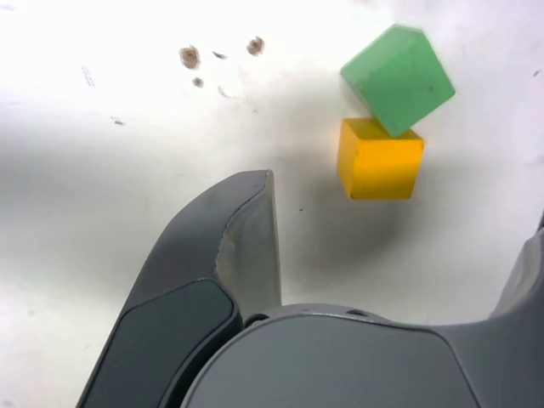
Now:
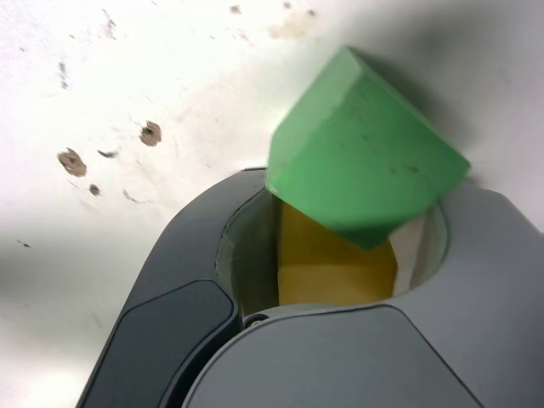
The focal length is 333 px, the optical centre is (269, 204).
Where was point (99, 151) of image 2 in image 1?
[213, 52]
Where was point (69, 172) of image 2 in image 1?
[184, 64]
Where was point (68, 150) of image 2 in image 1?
[190, 46]
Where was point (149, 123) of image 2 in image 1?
[257, 38]
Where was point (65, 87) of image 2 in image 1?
out of view
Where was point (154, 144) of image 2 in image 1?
[255, 55]
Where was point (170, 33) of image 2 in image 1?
out of view
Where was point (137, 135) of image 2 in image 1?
[245, 45]
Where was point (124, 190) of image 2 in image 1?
[219, 86]
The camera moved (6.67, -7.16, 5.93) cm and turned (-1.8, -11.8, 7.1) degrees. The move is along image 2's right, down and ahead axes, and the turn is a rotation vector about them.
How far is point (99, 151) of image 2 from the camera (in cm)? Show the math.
In image 1: (213, 52)
Lens distortion: small
With the camera's turn undone = (213, 52) rotated by (1.8, 11.8, -7.1) degrees = (263, 46)
Shift in x = 263 - 99 = 164 px
Pixels from centre = 263 - 269 = -6 px
Depth = (focal length * move right - pixels from centre * move ahead) / shift = (333 * 6.67 - (-6) * 5.93) / 164 = (2221.11 - (-35.58)) / 164 = 2256.69 / 164 = 13.8 cm
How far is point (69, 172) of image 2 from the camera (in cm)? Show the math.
In image 1: (184, 64)
Lens distortion: small
With the camera's turn undone = (184, 64) rotated by (1.8, 11.8, -7.1) degrees = (237, 64)
Shift in x = 237 - 69 = 168 px
Pixels from centre = 237 - 269 = -32 px
Depth = (focal length * move right - pixels from centre * move ahead) / shift = (333 * 6.67 - (-32) * 5.93) / 168 = (2221.11 - (-189.76)) / 168 = 2410.87 / 168 = 14.4 cm
